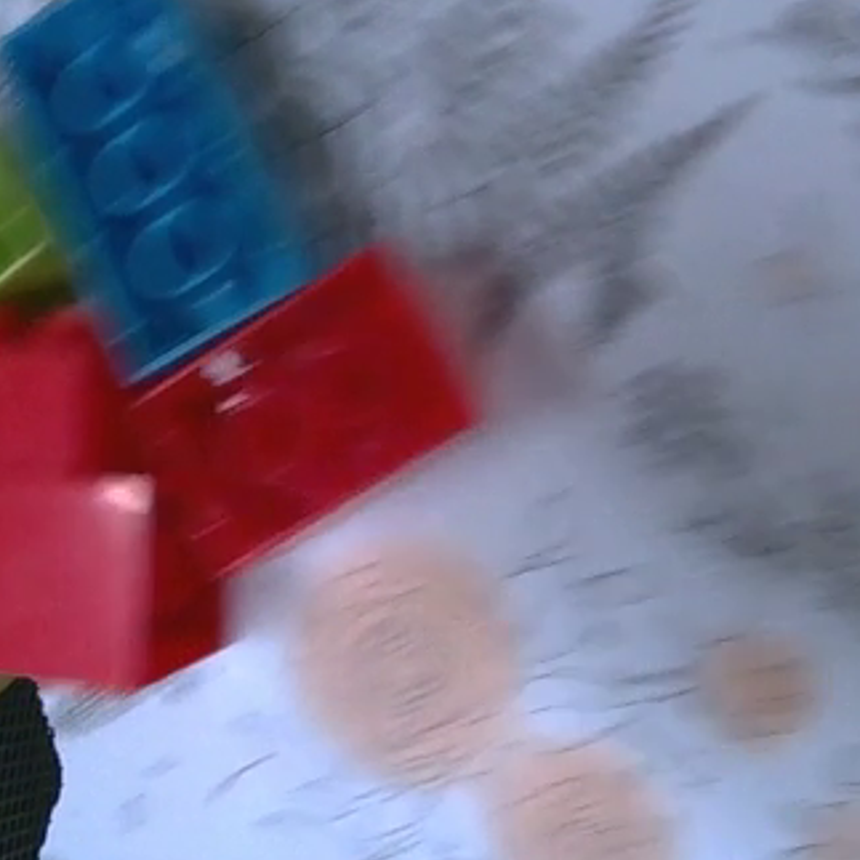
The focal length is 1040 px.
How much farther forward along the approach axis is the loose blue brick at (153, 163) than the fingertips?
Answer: approx. 9.4 cm
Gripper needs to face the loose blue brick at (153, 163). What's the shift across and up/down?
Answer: 5.9 cm to the left and 2.4 cm up
